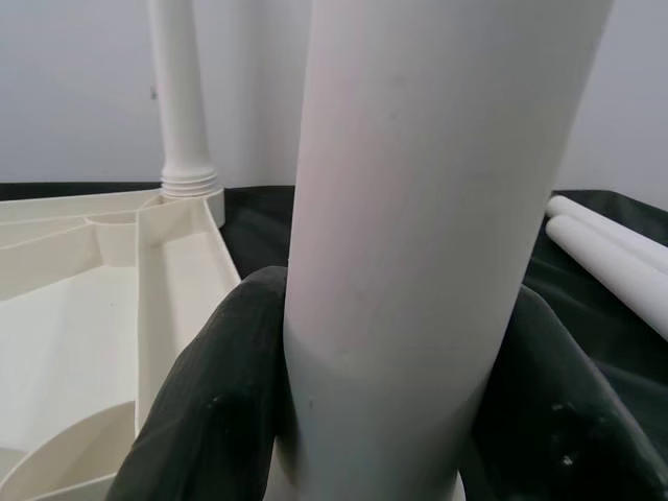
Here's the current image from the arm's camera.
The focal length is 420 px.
How far is the surface at (280,305) from where the picture was taken (cm)?
Answer: 7.1
How much more distant from the viewpoint is the surface at (23,301) than the surface at (357,435) (cm)?
Answer: 22.5
So is the surface at (7,290) further from the camera than 40 cm, would you say? Return a boolean.
Answer: False
Compute the depth difference, the surface at (44,418) minus the surface at (224,313). I need it in cm.
Answer: 14.5
How much distance separates the camera from the surface at (167,142) (cm)?
Answer: 36.9
I'm wondering how far the surface at (357,435) is from the surface at (280,305). I need it in cm.
Answer: 2.4
